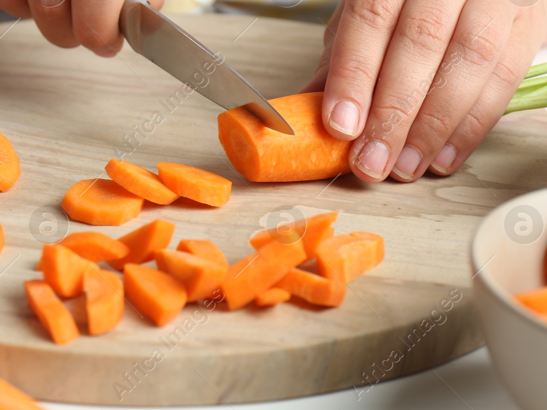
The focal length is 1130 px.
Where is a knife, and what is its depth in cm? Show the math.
Location: (191, 62)
Endpoints: (123, 8), (291, 133)
Size in the image = √((291 − 123)² + (133 − 8)²) = 209 px
Real size ≈ 8.4 cm
Depth = focal length × real size / size in the image = 1130 × 8.4 / 209 = 45.4 cm
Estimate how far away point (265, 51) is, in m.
0.579
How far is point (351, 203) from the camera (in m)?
0.431
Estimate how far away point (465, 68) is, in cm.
43.3
